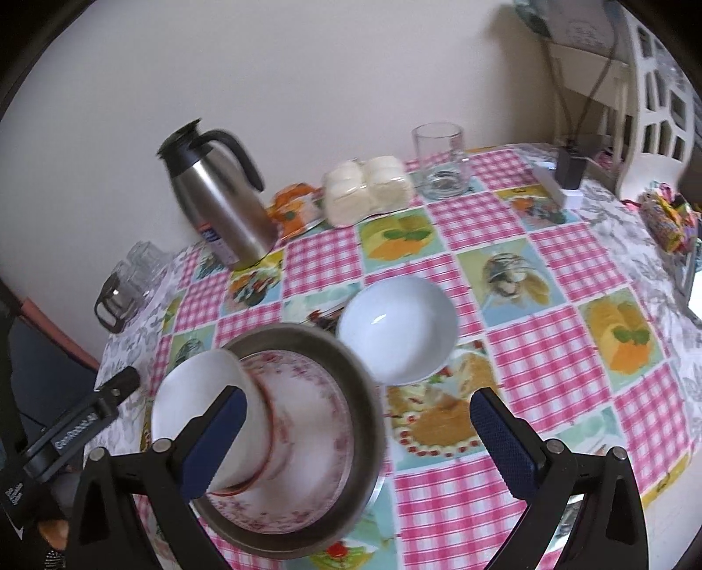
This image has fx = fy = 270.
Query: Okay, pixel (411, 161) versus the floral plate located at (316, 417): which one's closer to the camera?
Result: The floral plate located at (316, 417) is nearer.
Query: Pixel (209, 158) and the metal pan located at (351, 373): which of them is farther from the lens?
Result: Pixel (209, 158) is deeper.
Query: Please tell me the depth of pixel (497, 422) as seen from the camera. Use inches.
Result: Looks like 3.2 in.
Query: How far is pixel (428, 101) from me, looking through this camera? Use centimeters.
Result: 42.3 cm or so.
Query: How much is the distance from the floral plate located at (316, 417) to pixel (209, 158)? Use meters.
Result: I'd say 0.392 m.
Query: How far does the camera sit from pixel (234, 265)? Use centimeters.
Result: Pixel (234, 265) sits about 45.0 cm away.
